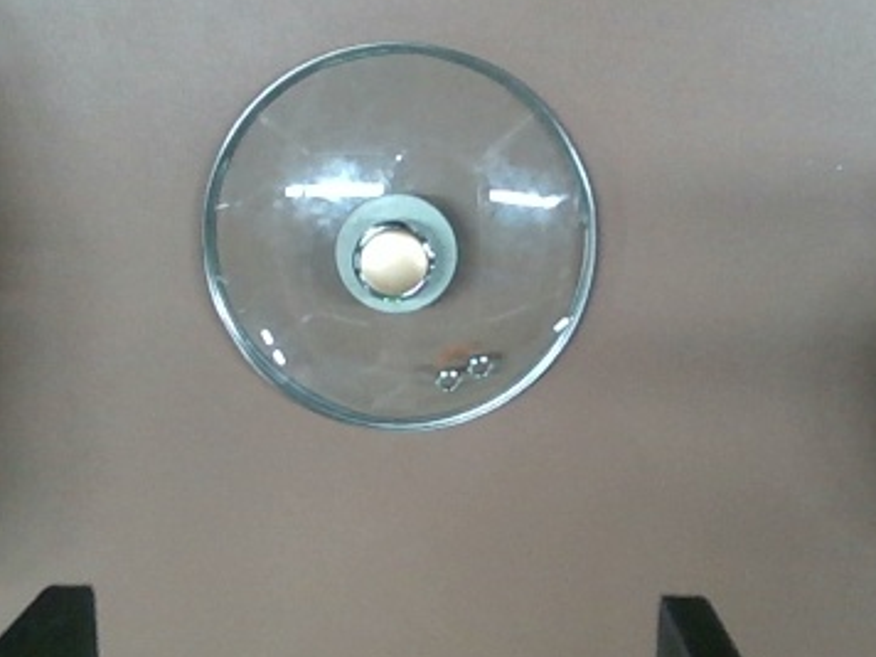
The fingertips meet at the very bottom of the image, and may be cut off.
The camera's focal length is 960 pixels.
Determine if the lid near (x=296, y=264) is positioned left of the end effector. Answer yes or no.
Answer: yes
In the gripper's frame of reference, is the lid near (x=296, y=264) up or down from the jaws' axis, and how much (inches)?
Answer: 1.5 in up
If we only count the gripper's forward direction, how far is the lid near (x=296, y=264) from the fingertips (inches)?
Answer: ~17.0 in
